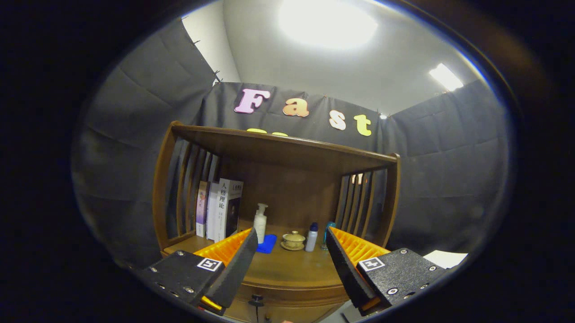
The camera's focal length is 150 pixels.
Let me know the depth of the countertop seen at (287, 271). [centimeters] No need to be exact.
I'd estimate 31 cm.
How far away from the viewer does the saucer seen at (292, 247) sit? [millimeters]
Roughly 449 mm from the viewpoint.
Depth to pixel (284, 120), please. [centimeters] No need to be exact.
Its depth is about 120 cm.
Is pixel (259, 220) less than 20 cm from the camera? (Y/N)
N
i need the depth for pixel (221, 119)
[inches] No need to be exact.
The camera is 42 in from pixel (221, 119).
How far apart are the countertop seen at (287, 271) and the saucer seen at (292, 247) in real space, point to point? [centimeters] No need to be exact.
Around 14 cm, point to point.
